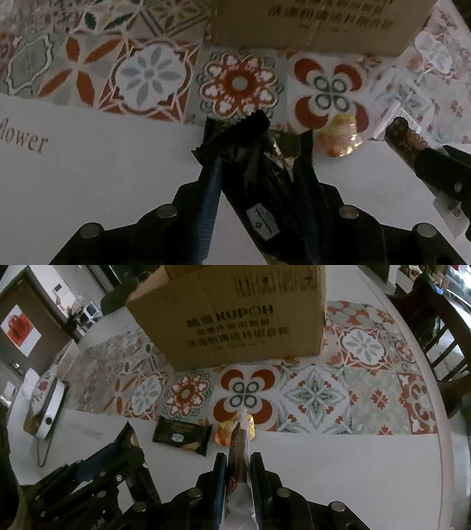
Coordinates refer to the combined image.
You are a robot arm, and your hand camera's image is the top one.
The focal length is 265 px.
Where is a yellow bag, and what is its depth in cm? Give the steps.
Position in the image: (340, 139)
Edges: (332, 119), (343, 156)
Apparent size = √((343 − 332)² + (156 − 119)²) = 39 px
Physical size ≈ 3.3 cm
Depth = focal length × physical size / apparent size = 265 × 3.3 / 39 = 22.4 cm
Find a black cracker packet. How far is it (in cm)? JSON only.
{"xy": [260, 191], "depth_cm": 11.1}
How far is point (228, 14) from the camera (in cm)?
23.0
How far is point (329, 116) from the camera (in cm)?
24.0
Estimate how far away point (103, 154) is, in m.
0.195
